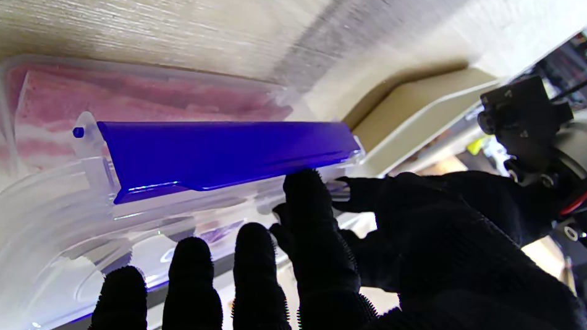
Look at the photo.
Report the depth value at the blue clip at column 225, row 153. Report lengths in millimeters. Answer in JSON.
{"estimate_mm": 125}
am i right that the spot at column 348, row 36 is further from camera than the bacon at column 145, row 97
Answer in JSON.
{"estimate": true}
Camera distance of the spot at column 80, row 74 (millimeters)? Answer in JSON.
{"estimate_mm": 130}
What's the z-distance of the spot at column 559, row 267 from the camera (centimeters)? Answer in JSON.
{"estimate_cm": 211.8}
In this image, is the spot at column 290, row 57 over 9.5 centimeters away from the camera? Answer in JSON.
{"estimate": true}
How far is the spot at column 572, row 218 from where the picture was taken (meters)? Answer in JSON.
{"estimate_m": 0.213}
